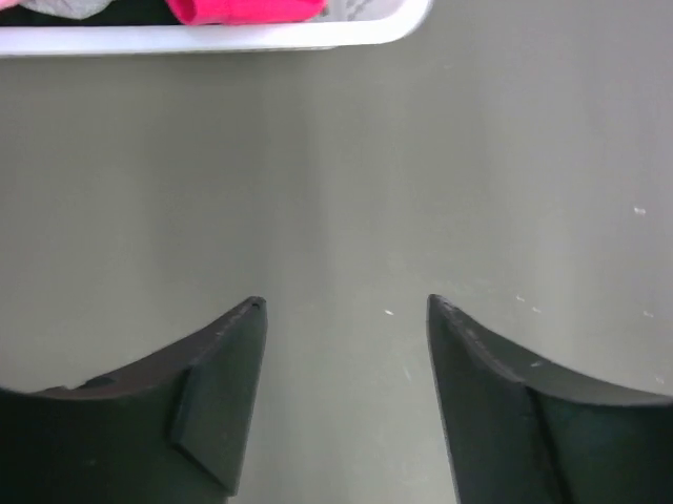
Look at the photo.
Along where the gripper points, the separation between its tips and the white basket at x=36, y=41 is 13.5 cm.
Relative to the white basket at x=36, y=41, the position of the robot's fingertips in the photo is lower.
